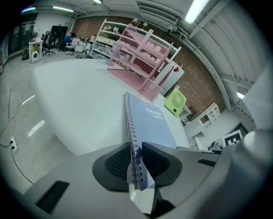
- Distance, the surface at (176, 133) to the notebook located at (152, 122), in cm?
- Around 18.4 cm.
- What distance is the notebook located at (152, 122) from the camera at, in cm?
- Around 16.7 cm.
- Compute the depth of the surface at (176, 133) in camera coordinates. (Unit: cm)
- Around 26.0 cm.
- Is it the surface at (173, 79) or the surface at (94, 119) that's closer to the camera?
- The surface at (94, 119).
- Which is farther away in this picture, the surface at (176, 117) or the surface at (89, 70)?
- The surface at (176, 117).
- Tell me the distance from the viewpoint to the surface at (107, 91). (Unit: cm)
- Around 19.9 cm.
